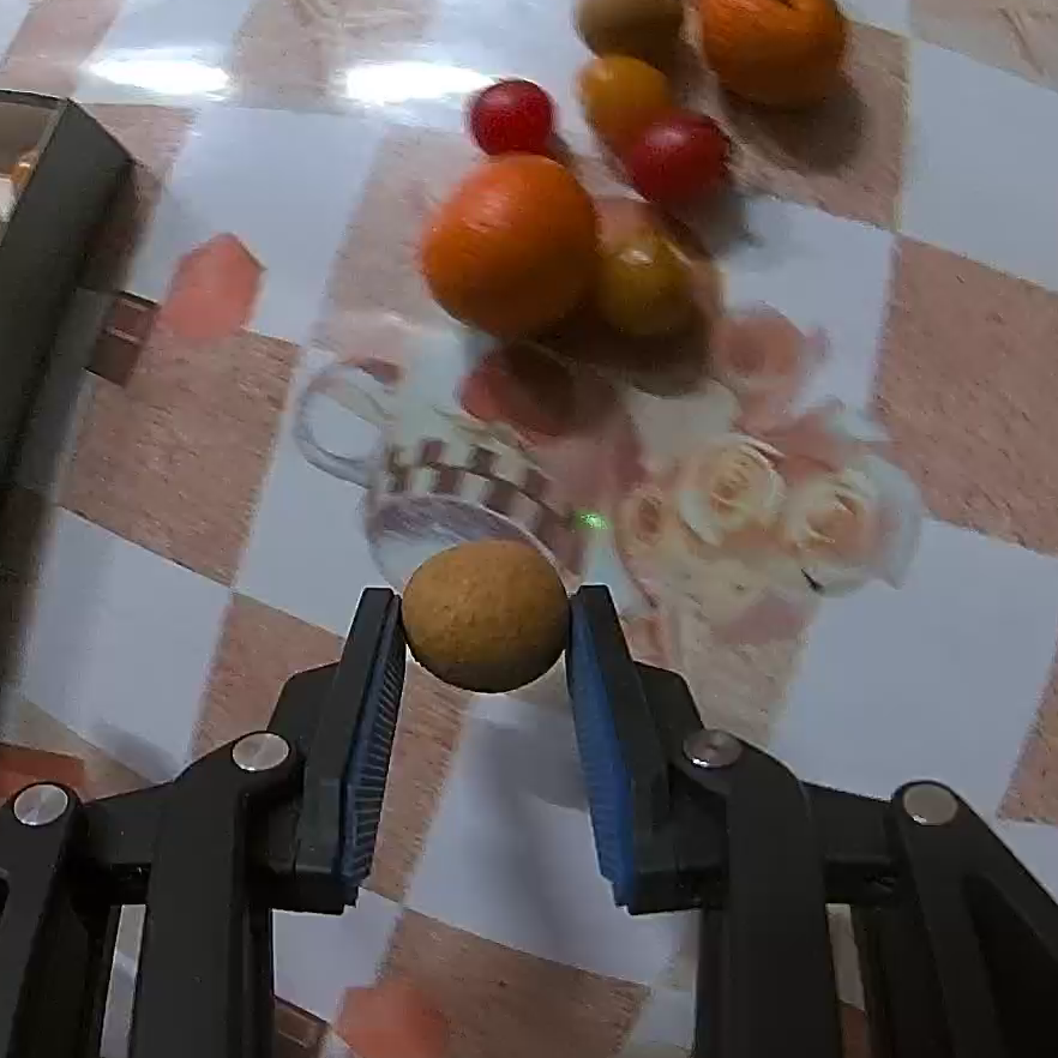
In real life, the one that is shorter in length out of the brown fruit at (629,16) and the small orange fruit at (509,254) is the brown fruit.
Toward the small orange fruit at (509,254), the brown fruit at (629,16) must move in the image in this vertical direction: down.
